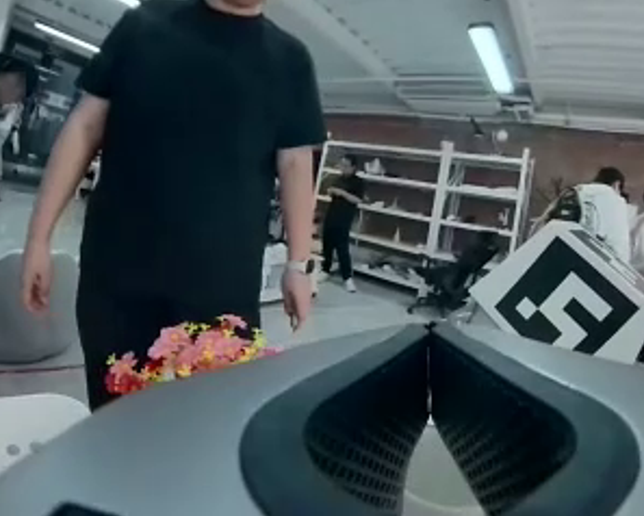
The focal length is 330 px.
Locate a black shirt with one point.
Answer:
(198,168)

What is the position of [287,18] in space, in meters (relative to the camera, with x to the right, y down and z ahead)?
(-0.558, -2.623, 3.163)

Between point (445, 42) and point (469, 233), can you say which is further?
point (469, 233)

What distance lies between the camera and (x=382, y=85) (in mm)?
4223

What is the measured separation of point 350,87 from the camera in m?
4.518

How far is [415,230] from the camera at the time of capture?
4.379 meters

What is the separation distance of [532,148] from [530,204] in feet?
2.632

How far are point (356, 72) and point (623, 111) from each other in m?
3.785

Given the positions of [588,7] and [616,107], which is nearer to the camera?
[588,7]

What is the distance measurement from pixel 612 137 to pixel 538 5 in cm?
241.9

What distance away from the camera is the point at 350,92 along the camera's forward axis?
15.241 ft

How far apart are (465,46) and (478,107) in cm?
121.6

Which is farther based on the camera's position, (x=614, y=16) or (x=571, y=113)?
(x=571, y=113)

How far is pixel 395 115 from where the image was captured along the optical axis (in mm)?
4688

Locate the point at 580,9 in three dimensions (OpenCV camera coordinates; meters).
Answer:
(1.949, -1.900, 1.523)

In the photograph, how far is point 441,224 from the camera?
13.342 ft

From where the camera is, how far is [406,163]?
4.564 m

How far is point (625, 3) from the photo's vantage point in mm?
1215
